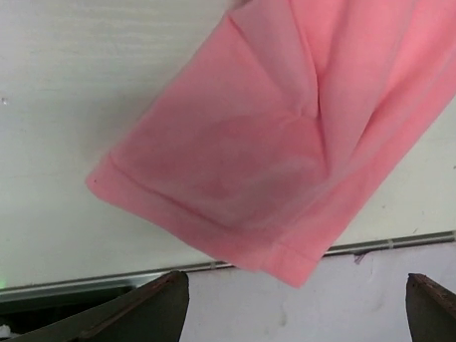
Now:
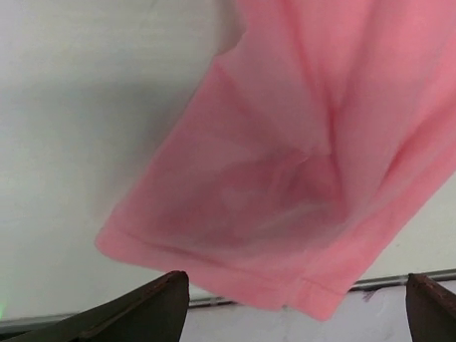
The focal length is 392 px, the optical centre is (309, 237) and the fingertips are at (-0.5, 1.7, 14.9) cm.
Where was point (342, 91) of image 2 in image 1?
[326, 55]
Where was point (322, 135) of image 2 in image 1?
[310, 97]
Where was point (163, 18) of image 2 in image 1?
out of view
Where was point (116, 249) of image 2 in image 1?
[110, 191]
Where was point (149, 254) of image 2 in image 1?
[141, 199]
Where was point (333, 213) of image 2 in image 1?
[315, 173]
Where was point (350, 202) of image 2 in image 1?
[331, 163]
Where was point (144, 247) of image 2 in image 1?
[137, 191]
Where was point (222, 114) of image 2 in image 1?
[225, 65]
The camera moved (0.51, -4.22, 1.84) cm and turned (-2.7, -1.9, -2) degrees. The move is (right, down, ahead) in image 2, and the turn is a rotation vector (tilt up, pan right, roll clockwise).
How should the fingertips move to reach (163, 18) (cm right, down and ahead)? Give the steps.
In image 1: out of view, so can't triangulate
Estimated depth ≈ 15.4 cm
Right of the camera = (x - centre x) * depth / focal length = (163 - 309) * 15.4 / 392 = -5.7 cm
Down from the camera = (y - centre y) * depth / focal length = (18 - 237) * 15.4 / 392 = -8.6 cm
Offset = (right, down, depth) - fingertips = (-5.7, -8.6, 15.4) - (-0.5, 1.7, 14.9) = (-5.2, -10.3, 0.5) cm
If I closed now, would that point be between the fingertips? no
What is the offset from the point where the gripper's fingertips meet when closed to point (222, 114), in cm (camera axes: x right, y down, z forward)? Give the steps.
In image 1: (225, 65)
Lens distortion: small
With the camera's turn undone = (225, 65) rotated by (2.7, 1.9, 2) degrees = (243, 41)
Shift in y = 41 - 114 = -73 px
Pixels from centre = 41 - 237 = -196 px
Depth = (focal length * move down - pixels from centre * move ahead) / shift = (392 * (-4.22) - (-196) * 1.84) / (-73) = (-1654.24 - (-360.64)) / (-73) = -1293.6 / (-73) = 17.7 cm
Right of the camera = (x - centre x) * depth / focal length = (222 - 309) * 17.7 / 392 = -3.9 cm
Down from the camera = (y - centre y) * depth / focal length = (114 - 237) * 17.7 / 392 = -5.6 cm
Offset = (right, down, depth) - fingertips = (-3.9, -5.6, 17.7) - (-0.5, 1.7, 14.9) = (-3.4, -7.3, 2.8) cm
If I closed now, would that point be between the fingertips? no
